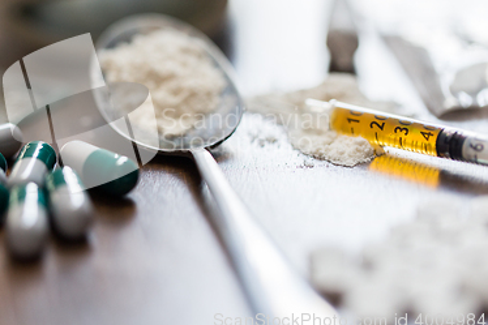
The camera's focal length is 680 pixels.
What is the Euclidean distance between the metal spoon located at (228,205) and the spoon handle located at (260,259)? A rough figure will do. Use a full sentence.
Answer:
The direct distance between the metal spoon located at (228,205) and the spoon handle located at (260,259) works out to 14 millimeters.
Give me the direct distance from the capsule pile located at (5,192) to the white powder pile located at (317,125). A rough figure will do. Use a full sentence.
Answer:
Between the capsule pile located at (5,192) and the white powder pile located at (317,125), the distance is 74 millimeters.
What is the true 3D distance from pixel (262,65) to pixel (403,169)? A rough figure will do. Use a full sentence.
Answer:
The distance from pixel (262,65) to pixel (403,169) is 61 millimeters.
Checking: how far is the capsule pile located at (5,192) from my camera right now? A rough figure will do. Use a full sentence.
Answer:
The distance between the camera and the capsule pile located at (5,192) comes out to 129 millimeters.
